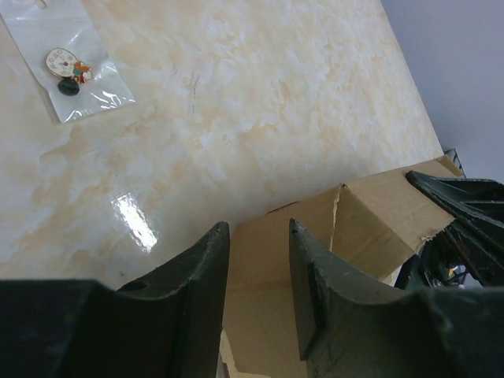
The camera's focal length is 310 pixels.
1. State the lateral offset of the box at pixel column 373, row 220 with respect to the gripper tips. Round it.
Approximately 0.06 m to the right.
